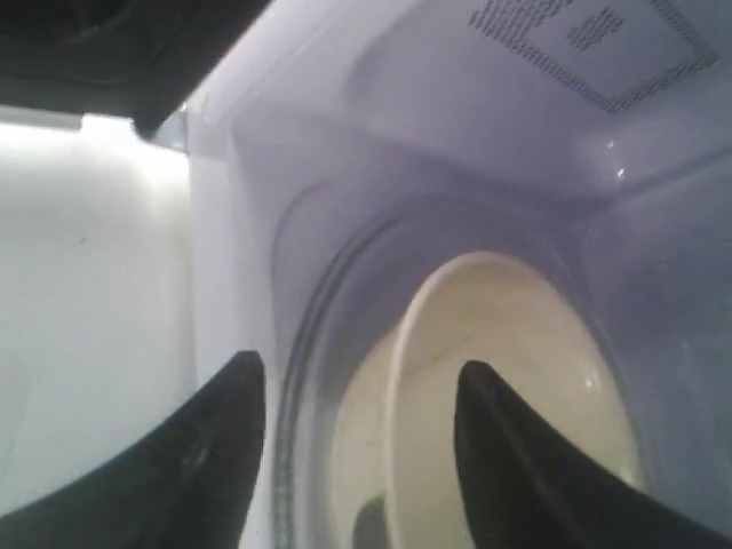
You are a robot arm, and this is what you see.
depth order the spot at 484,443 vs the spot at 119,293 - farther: The spot at 119,293.
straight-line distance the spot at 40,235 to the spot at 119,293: 32 mm.
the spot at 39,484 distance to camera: 166 mm.
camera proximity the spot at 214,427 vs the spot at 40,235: The spot at 214,427.
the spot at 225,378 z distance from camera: 103 mm.
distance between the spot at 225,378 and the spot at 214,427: 18 mm.
